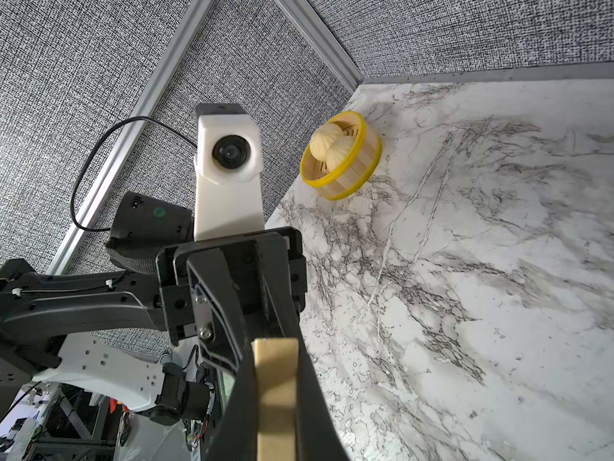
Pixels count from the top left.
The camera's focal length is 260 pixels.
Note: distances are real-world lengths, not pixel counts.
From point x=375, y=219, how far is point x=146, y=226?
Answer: 13.8 inches.
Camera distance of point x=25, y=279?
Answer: 10.5 inches.
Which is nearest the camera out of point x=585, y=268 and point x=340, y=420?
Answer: Point x=585, y=268.
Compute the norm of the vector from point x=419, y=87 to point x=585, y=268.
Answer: 15.0 inches.
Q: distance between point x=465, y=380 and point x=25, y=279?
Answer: 19.4 inches.
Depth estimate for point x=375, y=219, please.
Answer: 17.8 inches.
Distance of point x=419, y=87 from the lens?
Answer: 20.0 inches.
